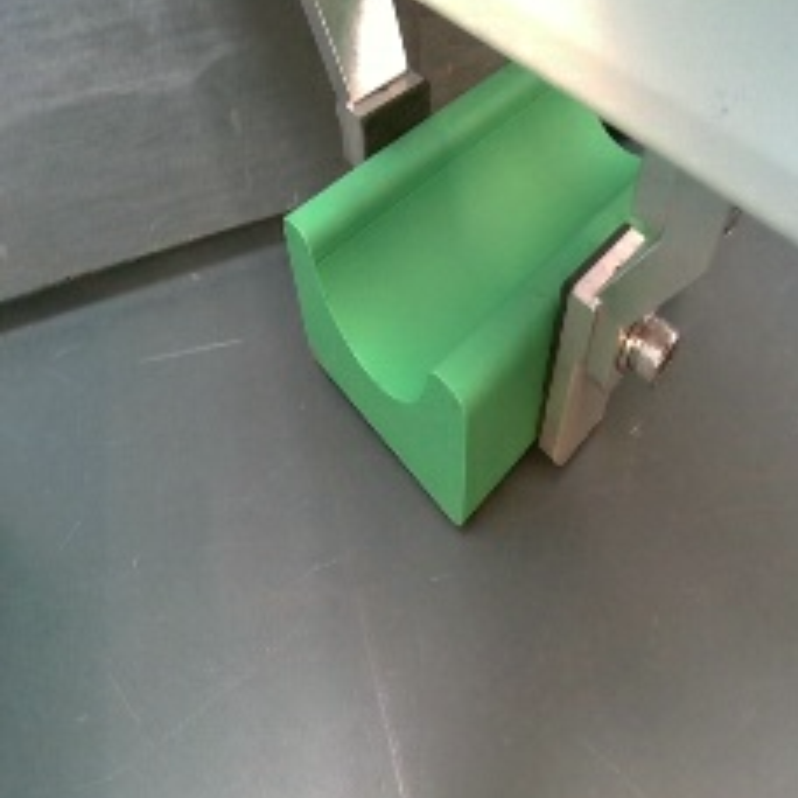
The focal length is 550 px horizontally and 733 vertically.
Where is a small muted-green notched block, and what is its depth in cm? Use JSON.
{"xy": [432, 278], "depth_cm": 13.8}
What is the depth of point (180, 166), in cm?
16.4
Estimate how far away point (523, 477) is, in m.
0.14
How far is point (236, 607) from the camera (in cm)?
12.3
